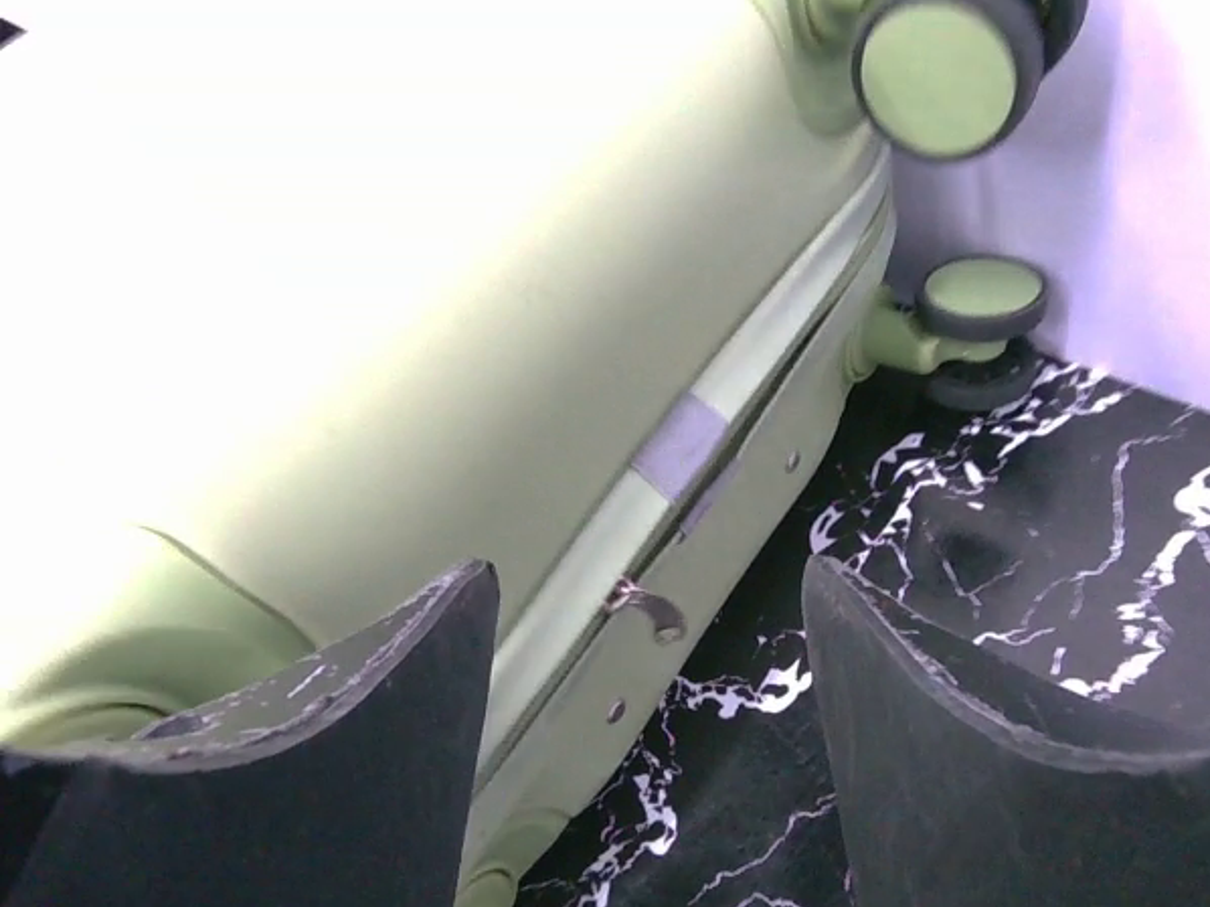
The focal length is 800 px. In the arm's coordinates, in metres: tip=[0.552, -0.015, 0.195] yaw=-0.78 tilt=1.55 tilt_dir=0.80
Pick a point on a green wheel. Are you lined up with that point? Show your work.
Green wheel: at (945, 61)
Going straight down, the gripper lands at: (783, 835)
Offset right in the picture ≈ 0.090 m
Offset up in the picture ≈ 0.156 m
Picture right, in the arm's axes = (cos(yaw), sin(yaw)) = (cos(-0.78), sin(-0.78)) = (0.711, -0.703)
Picture up, in the arm's axes = (-sin(yaw), cos(yaw)) = (0.703, 0.711)
Move = offset right × picture right + offset up × picture up = 0.090 × (0.711, -0.703) + 0.156 × (0.703, 0.711) = (0.174, 0.048) m
Goal = tip + move = (0.552, -0.015) + (0.174, 0.048) = (0.726, 0.033) m
Distance to move = √(0.174² + 0.048²) = 0.180 m
Lined up (within 0.02 m)? 0.180 ≥ 0.02, so no
